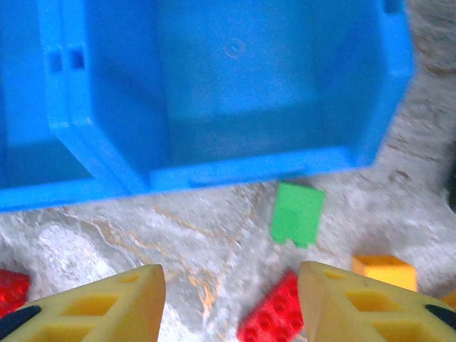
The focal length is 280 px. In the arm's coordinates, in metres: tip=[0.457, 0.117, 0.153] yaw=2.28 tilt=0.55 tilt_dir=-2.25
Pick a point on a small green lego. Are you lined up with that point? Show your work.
Small green lego: at (298, 203)
Going straight down, the gripper lands at: (250, 230)
Error right in the picture: about 0.035 m
Error up in the picture: about 0.022 m
Picture right, in the arm's axes = (cos(yaw), sin(yaw)) = (cos(2.28), sin(2.28)) = (-0.651, 0.759)
Picture up, in the arm's axes = (-sin(yaw), cos(yaw)) = (-0.759, -0.651)
Move = error right * picture right + error up * picture up = 0.035 * (-0.651, 0.759) + 0.022 * (-0.759, -0.651) = (-0.039, 0.012) m
Target = tip + move = (0.457, 0.117) + (-0.039, 0.012) = (0.418, 0.129) m
Length of the move = sqrt((-0.039)^2 + 0.012^2) = 0.041 m
Lined up (within 0.02 m)? 0.041 >= 0.02, so no
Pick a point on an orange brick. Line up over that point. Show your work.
Orange brick: at (387, 268)
Going straight down, the gripper lands at: (250, 230)
Error right in the picture: about 0.092 m
Error up in the picture: about -0.023 m
Picture right, in the arm's axes = (cos(yaw), sin(yaw)) = (cos(2.28), sin(2.28)) = (-0.651, 0.759)
Picture up, in the arm's axes = (-sin(yaw), cos(yaw)) = (-0.759, -0.651)
Move = error right * picture right + error up * picture up = 0.092 * (-0.651, 0.759) + (-0.023) * (-0.759, -0.651) = (-0.042, 0.085) m
Target = tip + move = (0.457, 0.117) + (-0.042, 0.085) = (0.415, 0.202) m
Length of the move = sqrt((-0.042)^2 + 0.085^2) = 0.095 m
Lined up already (within 0.02 m)? 0.095 >= 0.02, so no
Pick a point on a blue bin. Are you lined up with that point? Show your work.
Blue bin: at (132, 96)
Going straight down, the gripper lands at: (250, 230)
Error right in the picture: about -0.067 m
Error up in the picture: about 0.091 m
Picture right, in the arm's axes = (cos(yaw), sin(yaw)) = (cos(2.28), sin(2.28)) = (-0.651, 0.759)
Picture up, in the arm's axes = (-sin(yaw), cos(yaw)) = (-0.759, -0.651)
Move = error right * picture right + error up * picture up = -0.067 * (-0.651, 0.759) + 0.091 * (-0.759, -0.651) = (-0.025, -0.110) m
Target = tip + move = (0.457, 0.117) + (-0.025, -0.110) = (0.432, 0.007) m
Length of the move = sqrt((-0.025)^2 + (-0.110)^2) = 0.113 m
Lined up (within 0.02 m)? 0.113 >= 0.02, so no
